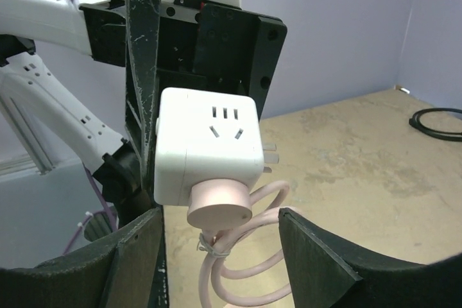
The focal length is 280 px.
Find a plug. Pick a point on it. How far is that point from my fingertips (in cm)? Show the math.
Where the fingertips would meet: at (220, 207), depth ≈ 14.8 cm
Plug: at (208, 154), depth ≈ 14.1 cm
Forward = object depth - fingertip depth = 14.1 - 14.8 = -0.7 cm
Right of the fingertips ≈ -0.6 cm
Down from the fingertips ≈ -2.8 cm
Straight-line distance = sqrt(forward^2 + right^2 + down^2) = sqrt((-0.7)^2 + (-0.6)^2 + (-2.8)^2) = 2.9 cm
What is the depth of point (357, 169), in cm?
55.6
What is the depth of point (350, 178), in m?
0.538
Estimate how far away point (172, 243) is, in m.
0.478
